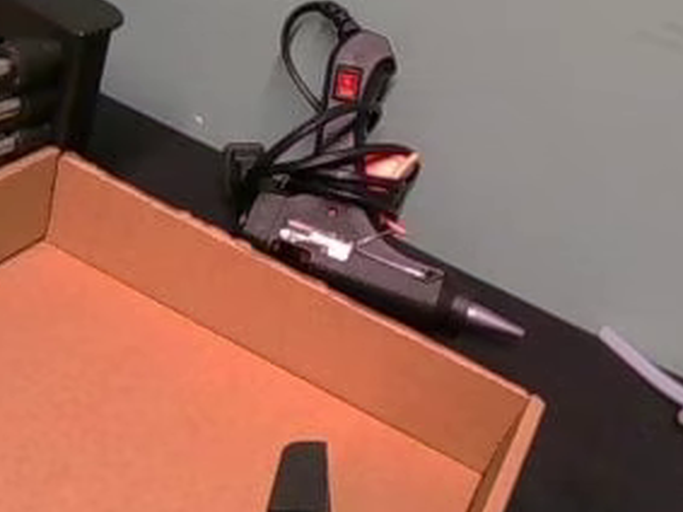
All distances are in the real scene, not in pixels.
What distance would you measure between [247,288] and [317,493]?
0.603 ft

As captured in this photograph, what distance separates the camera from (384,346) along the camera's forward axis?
33.6 centimetres

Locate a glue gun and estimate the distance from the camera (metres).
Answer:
(351, 225), 0.391 metres

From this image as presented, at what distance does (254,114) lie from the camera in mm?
458

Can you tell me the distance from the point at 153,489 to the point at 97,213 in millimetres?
113

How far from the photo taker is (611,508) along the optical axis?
342mm

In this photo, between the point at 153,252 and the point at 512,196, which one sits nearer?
the point at 153,252

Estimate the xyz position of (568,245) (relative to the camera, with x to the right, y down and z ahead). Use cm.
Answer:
(10.1, -0.5, 41.4)

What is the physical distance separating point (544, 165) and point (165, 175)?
0.564 feet

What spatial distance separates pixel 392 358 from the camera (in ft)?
1.106

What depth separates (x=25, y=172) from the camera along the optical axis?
1.148 feet

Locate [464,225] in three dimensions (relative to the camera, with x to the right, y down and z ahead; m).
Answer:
(0.057, -0.014, 0.433)

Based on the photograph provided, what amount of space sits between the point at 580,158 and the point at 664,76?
51 mm

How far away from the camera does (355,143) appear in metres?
0.394

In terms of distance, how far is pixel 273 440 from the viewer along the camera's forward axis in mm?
329

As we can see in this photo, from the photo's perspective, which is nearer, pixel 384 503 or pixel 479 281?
pixel 384 503

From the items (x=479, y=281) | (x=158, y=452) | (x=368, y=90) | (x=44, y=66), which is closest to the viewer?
(x=158, y=452)

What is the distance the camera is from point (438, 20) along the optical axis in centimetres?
39.6
